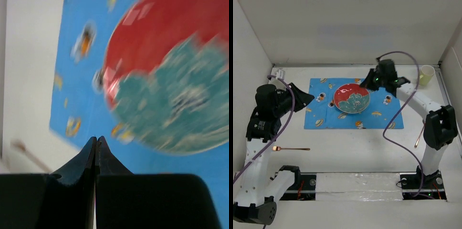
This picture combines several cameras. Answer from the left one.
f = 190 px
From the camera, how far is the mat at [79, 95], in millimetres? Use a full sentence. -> From where the picture was taken, the mat at [79, 95] is about 375 millimetres away.
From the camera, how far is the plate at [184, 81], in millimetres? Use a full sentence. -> From where the picture was taken, the plate at [184, 81] is about 251 millimetres away.
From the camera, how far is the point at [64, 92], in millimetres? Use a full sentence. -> From where the picture was taken, the point at [64, 92] is about 403 millimetres away.
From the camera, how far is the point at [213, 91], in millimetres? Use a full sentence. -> From where the picture was taken, the point at [213, 91] is about 233 millimetres away.
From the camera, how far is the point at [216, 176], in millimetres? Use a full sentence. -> From where the picture was taken, the point at [216, 176] is about 245 millimetres away.
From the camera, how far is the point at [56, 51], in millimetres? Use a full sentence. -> From where the picture was taken, the point at [56, 51] is about 405 millimetres away.
